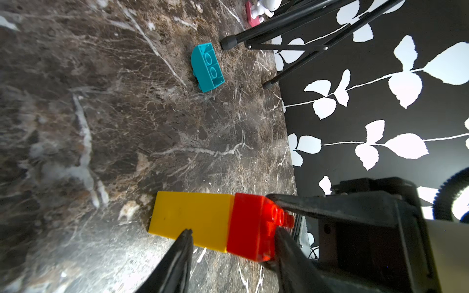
finger-to-teal brick at (207, 67) gap: 18.4 cm.
lateral correction for the yellow brick at (192, 218): Left.
lens-to-yellow brick at (192, 218) distance: 11.3 cm.
